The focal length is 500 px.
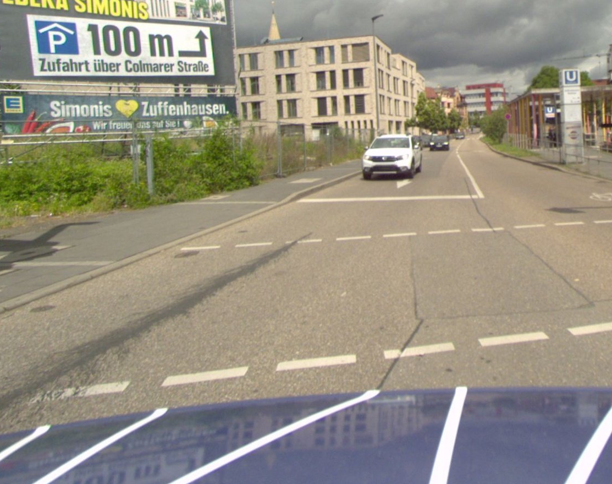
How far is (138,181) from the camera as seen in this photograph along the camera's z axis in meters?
13.2

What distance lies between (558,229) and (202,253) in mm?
5565

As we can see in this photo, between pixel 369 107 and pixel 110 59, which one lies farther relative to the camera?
pixel 369 107

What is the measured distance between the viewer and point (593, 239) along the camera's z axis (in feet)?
22.3

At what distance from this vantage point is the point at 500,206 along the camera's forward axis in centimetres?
1045

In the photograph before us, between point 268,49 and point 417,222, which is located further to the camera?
point 268,49

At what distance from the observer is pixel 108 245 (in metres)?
9.45

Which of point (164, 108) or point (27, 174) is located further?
point (164, 108)

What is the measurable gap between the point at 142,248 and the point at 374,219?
3.84m

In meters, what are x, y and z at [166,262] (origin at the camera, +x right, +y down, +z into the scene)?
(-1.74, 0.21, 7.97)

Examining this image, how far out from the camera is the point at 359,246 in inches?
310

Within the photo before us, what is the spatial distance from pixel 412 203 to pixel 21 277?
722cm

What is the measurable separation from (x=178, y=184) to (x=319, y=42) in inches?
2241

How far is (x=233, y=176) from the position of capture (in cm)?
1505

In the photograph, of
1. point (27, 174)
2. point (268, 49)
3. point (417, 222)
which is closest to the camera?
point (417, 222)

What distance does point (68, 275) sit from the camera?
759 centimetres

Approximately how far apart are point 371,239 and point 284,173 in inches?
445

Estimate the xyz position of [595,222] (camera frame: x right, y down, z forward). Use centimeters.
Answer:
(507, -20, 803)

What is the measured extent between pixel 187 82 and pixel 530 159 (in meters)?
16.6

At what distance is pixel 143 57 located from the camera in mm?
16014

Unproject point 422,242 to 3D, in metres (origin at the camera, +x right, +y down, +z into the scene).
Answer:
(1.81, 0.04, 7.78)

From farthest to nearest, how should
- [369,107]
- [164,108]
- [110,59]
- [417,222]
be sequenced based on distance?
1. [369,107]
2. [164,108]
3. [110,59]
4. [417,222]

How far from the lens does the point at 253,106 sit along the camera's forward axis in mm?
71829
